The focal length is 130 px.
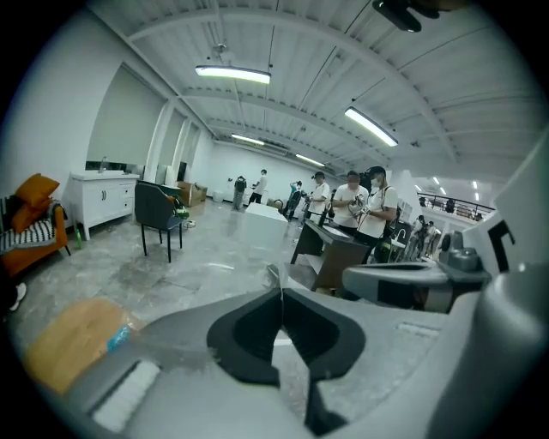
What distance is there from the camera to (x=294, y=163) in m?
4.959

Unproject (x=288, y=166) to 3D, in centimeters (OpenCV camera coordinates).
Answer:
(34.7, -233.9, 498.9)

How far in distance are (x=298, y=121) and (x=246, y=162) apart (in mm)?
2720

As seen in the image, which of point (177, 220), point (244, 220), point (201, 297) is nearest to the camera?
point (201, 297)

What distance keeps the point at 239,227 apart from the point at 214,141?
4.069 m

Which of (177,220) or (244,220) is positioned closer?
(177,220)

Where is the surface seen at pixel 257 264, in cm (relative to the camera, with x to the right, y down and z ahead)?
(-30.0, 54.2, 169.0)

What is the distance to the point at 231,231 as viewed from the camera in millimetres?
2498

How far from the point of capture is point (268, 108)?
214.9 cm

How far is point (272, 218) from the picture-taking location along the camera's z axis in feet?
6.909

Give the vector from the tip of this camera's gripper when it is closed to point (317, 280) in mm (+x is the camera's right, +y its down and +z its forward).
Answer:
(363, 503, 1083)

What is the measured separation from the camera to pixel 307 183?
5285mm

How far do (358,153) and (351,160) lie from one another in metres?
0.796

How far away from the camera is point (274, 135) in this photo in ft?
12.442

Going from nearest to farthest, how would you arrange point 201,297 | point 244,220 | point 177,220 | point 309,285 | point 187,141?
point 201,297
point 177,220
point 309,285
point 244,220
point 187,141

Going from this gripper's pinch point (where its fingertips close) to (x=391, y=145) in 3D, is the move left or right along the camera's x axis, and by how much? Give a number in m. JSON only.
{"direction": "right", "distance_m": 2.089}

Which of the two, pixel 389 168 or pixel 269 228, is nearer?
pixel 269 228

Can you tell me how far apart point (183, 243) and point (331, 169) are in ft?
17.742

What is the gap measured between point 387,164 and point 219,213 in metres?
4.999

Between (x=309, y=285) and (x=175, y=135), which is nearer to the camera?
(x=309, y=285)

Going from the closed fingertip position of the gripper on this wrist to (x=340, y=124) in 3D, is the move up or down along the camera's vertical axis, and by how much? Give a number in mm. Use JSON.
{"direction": "up", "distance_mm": 2278}

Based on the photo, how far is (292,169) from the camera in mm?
5043

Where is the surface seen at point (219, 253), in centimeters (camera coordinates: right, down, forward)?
(-83.2, 39.7, 165.5)

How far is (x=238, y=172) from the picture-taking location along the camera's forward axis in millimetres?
4876

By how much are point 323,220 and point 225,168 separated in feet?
15.881

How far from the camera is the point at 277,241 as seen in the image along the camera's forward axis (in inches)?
88.01

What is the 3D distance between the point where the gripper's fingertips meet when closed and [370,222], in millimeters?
1513
